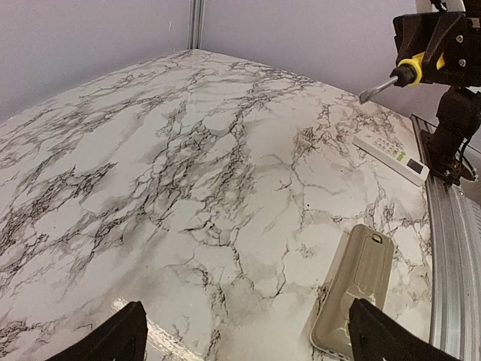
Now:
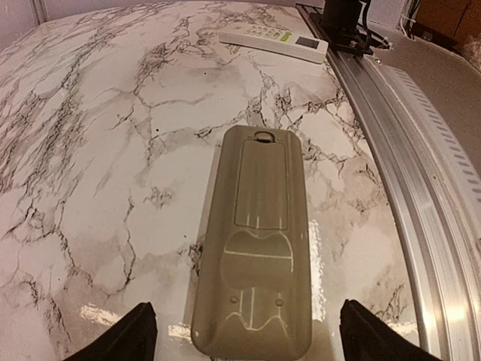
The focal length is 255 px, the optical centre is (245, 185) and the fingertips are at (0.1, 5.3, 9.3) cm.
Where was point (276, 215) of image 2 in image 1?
[373, 285]
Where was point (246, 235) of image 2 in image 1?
[357, 289]
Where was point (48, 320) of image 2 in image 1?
[213, 299]
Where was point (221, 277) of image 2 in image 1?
[340, 306]
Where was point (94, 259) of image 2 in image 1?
[257, 273]
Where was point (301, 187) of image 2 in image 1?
[387, 275]
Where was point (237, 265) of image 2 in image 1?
[350, 301]
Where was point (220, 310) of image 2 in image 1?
[336, 322]
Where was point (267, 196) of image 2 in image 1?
[371, 273]
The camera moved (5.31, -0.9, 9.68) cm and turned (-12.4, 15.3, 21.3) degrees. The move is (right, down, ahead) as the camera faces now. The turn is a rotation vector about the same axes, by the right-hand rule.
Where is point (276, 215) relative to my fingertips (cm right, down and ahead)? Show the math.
Same point in image 1: (373, 285)
Lens distortion: too large to triangulate
Depth by eye ≈ 11.5 cm
Right of the camera = (x - centre x) × depth / focal length = (276 - 245) × 11.5 / 255 = 1.4 cm
Down from the camera = (y - centre y) × depth / focal length = (215 - 185) × 11.5 / 255 = 1.4 cm
Offset = (right, down, depth) - fingertips = (1.4, 1.4, 11.5) - (0.1, 5.3, 9.3) = (1.3, -3.9, 2.2) cm
Between the fingers? no
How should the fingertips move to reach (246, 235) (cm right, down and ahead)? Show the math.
Same point in image 1: (357, 289)
Lens distortion: too large to triangulate
Depth by eye ≈ 10.7 cm
Right of the camera = (x - centre x) × depth / focal length = (246 - 245) × 10.7 / 255 = 0.0 cm
Down from the camera = (y - centre y) × depth / focal length = (235 - 185) × 10.7 / 255 = 2.1 cm
Offset = (right, down, depth) - fingertips = (0.0, 2.1, 10.7) - (0.1, 5.3, 9.3) = (-0.1, -3.2, 1.4) cm
Between the fingers? no
